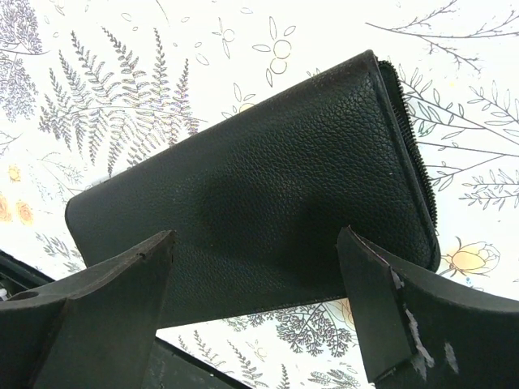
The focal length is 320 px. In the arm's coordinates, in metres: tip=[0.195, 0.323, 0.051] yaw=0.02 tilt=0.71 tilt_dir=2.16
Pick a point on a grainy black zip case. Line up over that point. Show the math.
Grainy black zip case: pixel (256, 194)
Spot straight below the gripper: (267, 230)
Gap right in the picture ≈ -0.006 m
Gap up in the picture ≈ 0.018 m
Picture right, in the arm's axes = (cos(yaw), sin(yaw)) = (cos(0.02), sin(0.02)) = (1.000, 0.020)
Picture up, in the arm's axes = (-sin(yaw), cos(yaw)) = (-0.020, 1.000)
Move = gap right × picture right + gap up × picture up = -0.006 × (1.000, 0.020) + 0.018 × (-0.020, 1.000) = (-0.006, 0.018) m
Target = tip + move = (0.195, 0.323) + (-0.006, 0.018) = (0.189, 0.341) m
Length of the move = √((-0.006)² + 0.018²) = 0.019 m
Already lined up (within 0.02 m)? 0.019 < 0.02, so yes
